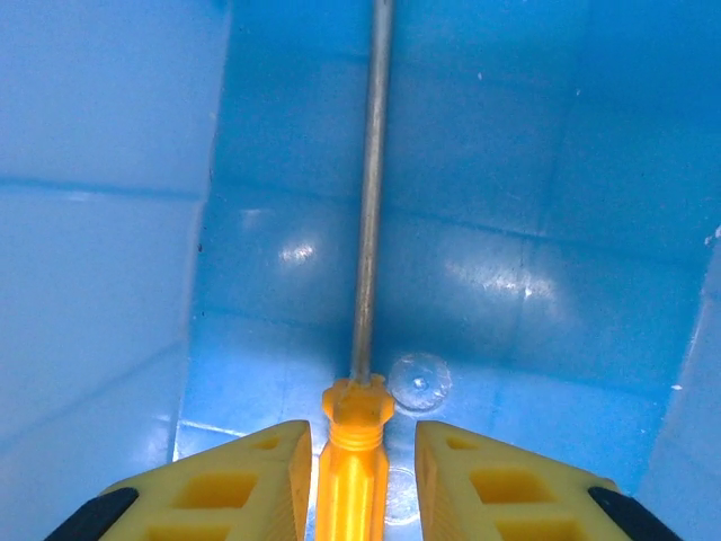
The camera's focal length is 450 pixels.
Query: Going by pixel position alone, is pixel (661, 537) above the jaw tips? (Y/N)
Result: N
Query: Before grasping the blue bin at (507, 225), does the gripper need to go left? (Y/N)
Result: N
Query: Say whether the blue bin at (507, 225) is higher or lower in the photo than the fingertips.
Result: higher
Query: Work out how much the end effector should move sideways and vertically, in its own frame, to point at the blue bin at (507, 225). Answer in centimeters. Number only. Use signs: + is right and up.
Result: 3.5, 3.6
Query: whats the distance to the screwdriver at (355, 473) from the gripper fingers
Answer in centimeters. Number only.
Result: 1.3
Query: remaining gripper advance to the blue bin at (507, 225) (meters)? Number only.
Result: 0.033
